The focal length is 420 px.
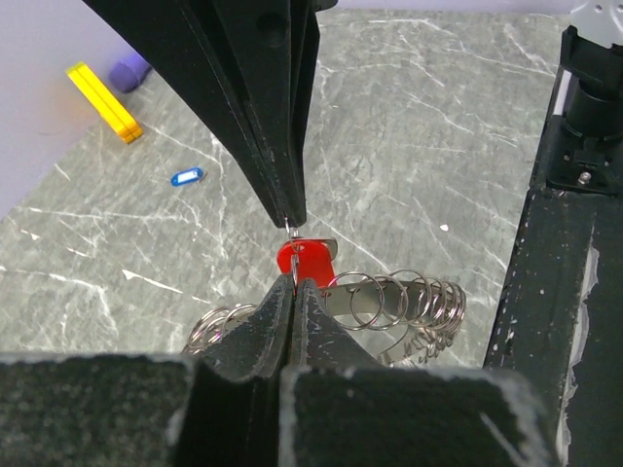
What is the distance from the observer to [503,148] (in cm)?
50.8

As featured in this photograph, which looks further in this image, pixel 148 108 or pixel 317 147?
pixel 148 108

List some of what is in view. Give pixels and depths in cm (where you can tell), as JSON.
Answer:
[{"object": "blue key", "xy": [185, 178], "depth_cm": 60.2}, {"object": "red key", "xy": [306, 263]}]

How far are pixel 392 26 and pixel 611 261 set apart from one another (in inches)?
20.12

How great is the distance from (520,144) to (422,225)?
165mm

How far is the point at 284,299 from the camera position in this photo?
117 millimetres

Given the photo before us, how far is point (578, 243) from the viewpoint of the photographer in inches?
16.33

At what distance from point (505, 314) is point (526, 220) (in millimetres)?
114

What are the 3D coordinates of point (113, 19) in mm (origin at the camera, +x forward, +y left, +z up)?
(99, 47, 50)

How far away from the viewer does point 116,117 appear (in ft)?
2.167

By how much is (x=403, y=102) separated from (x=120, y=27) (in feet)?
1.772

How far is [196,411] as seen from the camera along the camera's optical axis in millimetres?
37

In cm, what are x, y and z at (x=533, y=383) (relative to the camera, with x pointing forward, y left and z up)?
(35.5, -19.1, -12.9)

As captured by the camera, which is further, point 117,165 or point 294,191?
point 117,165

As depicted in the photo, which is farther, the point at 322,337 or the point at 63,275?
the point at 63,275

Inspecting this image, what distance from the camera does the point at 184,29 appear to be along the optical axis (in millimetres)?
105

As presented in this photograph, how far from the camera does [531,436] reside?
30mm

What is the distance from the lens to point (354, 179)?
0.533m
